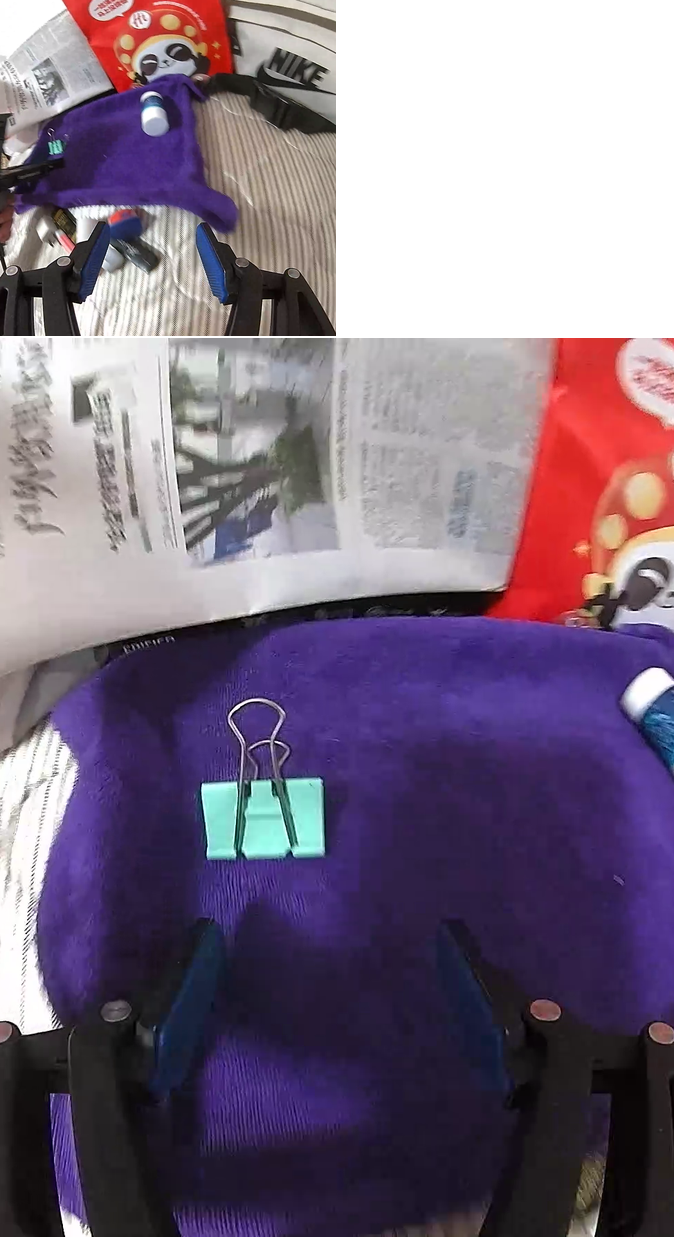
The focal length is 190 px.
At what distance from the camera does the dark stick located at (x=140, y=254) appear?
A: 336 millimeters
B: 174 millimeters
B
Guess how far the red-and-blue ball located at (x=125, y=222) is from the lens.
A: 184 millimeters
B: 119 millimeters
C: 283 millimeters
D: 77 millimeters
A
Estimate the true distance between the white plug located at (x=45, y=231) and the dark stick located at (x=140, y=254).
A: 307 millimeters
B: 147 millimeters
B
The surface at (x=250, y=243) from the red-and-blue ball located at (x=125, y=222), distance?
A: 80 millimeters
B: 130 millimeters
B
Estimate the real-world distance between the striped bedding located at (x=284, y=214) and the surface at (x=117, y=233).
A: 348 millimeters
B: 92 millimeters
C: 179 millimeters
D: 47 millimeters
C
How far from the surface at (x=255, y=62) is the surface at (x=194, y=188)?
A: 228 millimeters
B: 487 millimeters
A
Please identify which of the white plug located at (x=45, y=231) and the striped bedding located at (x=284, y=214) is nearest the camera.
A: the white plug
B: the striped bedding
B
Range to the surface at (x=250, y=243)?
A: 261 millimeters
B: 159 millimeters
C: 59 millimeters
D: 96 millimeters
B
